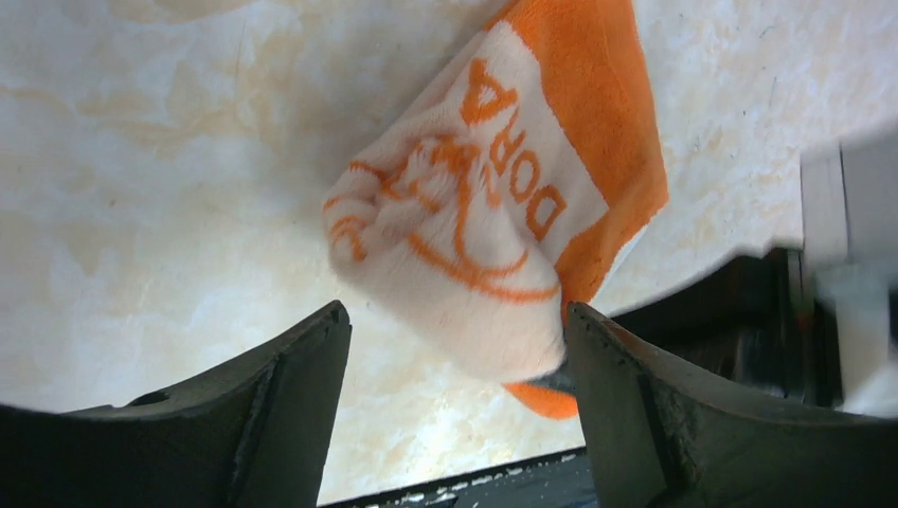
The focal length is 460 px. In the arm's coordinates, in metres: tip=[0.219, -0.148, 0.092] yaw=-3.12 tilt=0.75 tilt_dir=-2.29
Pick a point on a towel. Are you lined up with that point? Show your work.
Towel: pixel (476, 275)
Where the gripper would land, going straight down: (411, 279)
Offset right in the picture ≈ 0.025 m
Offset up in the picture ≈ -0.001 m
Picture right, in the arm's axes = (cos(yaw), sin(yaw)) = (cos(-3.12), sin(-3.12)) = (-1.000, -0.022)
Picture up, in the arm's axes = (-sin(yaw), cos(yaw)) = (0.022, -1.000)
Move = offset right × picture right + offset up × picture up = 0.025 × (-1.000, -0.022) + (-0.001) × (0.022, -1.000) = (-0.025, 0.000) m
Target = tip + move = (0.219, -0.148) + (-0.025, 0.000) = (0.194, -0.148) m
Length of the move = √((-0.025)² + 0.000²) = 0.025 m
Lined up (within 0.02 m)? 0.025 ≥ 0.02, so no
